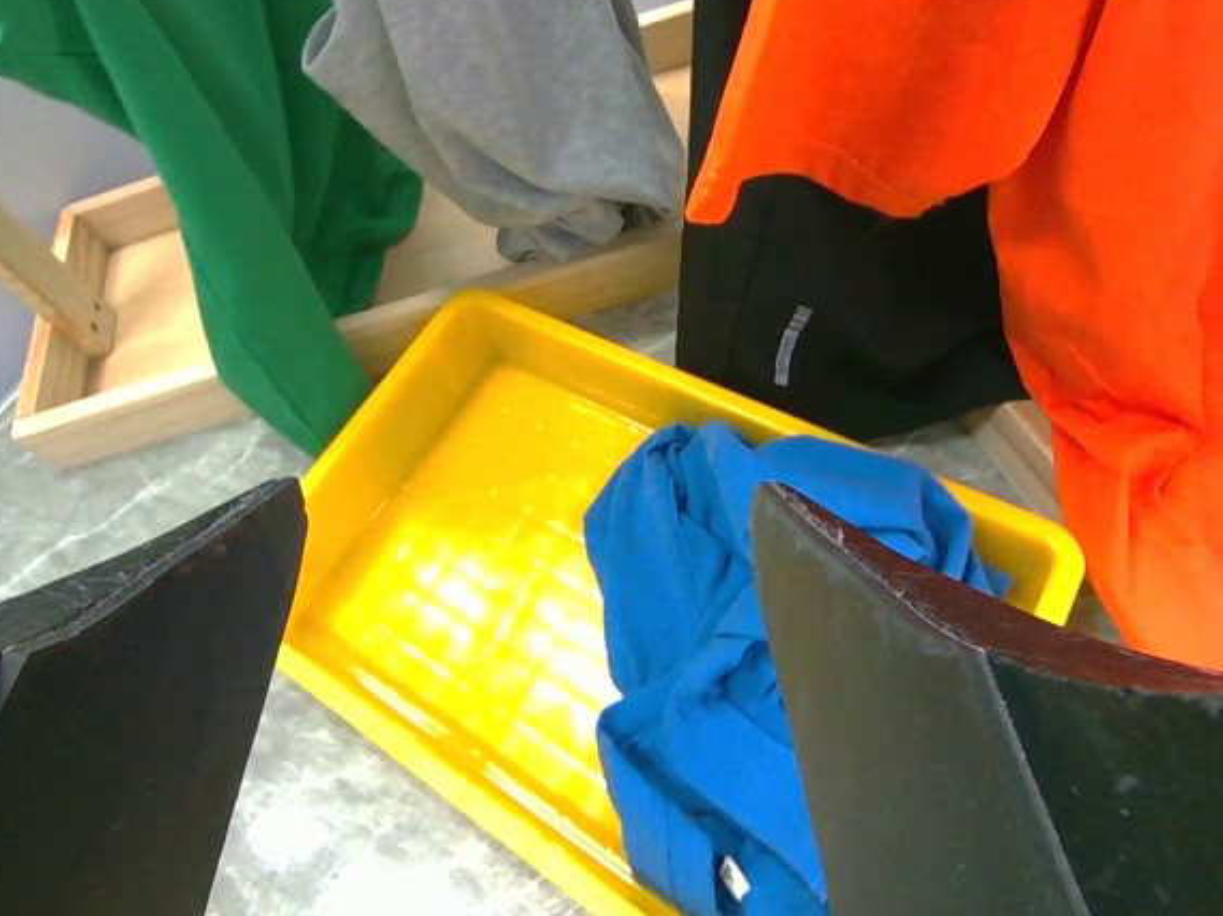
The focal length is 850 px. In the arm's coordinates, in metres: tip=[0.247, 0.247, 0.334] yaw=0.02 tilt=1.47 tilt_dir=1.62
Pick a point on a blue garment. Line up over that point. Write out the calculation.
Blue garment: at (695, 742)
Spot straight below the gripper: (701, 782)
Offset right in the image ≈ -0.002 m
Offset up in the image ≈ 0.017 m
Image right, in the arm's axes = (cos(yaw), sin(yaw)) = (cos(0.02), sin(0.02)) = (1.000, 0.020)
Image up, in the arm's axes = (-sin(yaw), cos(yaw)) = (-0.020, 1.000)
Move = offset right × image right + offset up × image up = -0.002 × (1.000, 0.020) + 0.017 × (-0.020, 1.000) = (-0.002, 0.017) m
Goal = tip + move = (0.247, 0.247) + (-0.002, 0.017) = (0.245, 0.264) m
Length of the move = √((-0.002)² + 0.017²) = 0.017 m
Already lined up (within 0.02 m)? 0.017 < 0.02, so yes
